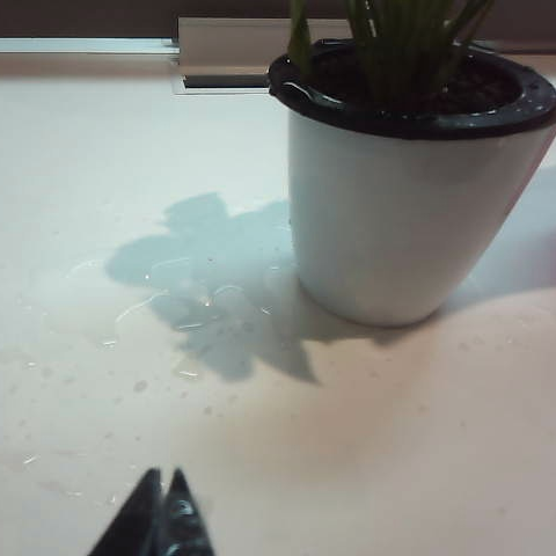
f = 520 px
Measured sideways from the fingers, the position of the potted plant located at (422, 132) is 3.5 inches right.
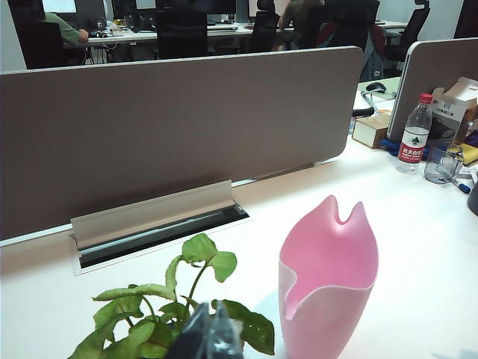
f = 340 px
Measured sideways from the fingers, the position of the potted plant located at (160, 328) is 2.7 inches left.
